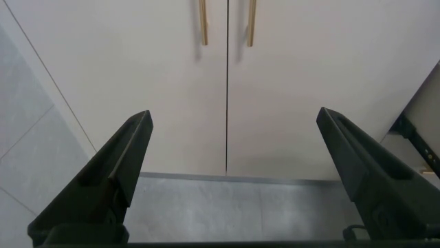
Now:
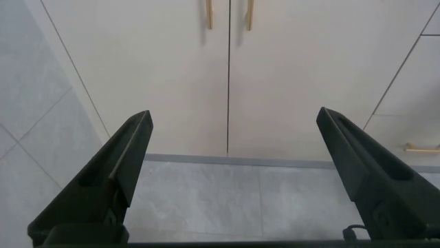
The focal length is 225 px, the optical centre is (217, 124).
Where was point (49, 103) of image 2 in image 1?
[26, 125]
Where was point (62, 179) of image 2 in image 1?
[43, 207]
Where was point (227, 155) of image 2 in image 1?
[225, 174]
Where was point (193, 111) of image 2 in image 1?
[188, 130]
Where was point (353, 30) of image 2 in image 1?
[369, 46]
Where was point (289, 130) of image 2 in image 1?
[294, 150]
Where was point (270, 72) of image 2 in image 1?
[273, 90]
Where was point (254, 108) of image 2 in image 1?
[255, 128]
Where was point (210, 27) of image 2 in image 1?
[205, 42]
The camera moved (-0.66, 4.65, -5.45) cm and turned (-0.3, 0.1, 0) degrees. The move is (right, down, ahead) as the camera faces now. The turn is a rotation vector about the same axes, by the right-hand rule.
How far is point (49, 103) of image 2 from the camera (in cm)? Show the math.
In image 1: (26, 125)
Lens distortion: small
Corrected for the turn = (26, 125) rotated by (0.3, -0.1, 0) degrees = (25, 124)
Disparity in x = 25 - 49 = -24 px
Pixels from centre = 25 - 217 = -192 px
Depth = (focal length × move right - pixels from centre × move ahead) / disparity = (225 × (-0.66) - (-192) × (-5.45)) / (-24) = (-148.5 - 1046.4) / (-24) = -1194.9 / (-24) = 49.8 cm
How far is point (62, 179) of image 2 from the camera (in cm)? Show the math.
In image 1: (43, 207)
Lens distortion: small
Corrected for the turn = (43, 207) rotated by (0.3, -0.1, 0) degrees = (43, 206)
Disparity in y = 206 - 179 = 27 px
Pixels from centre = 206 - 124 = 82 px
Depth = (focal length × move down - pixels from centre × move ahead) / disparity = (225 × 4.65 - 82 × (-5.45)) / 27 = (1046.25 - (-446.9)) / 27 = 1493.15 / 27 = 55.3 cm
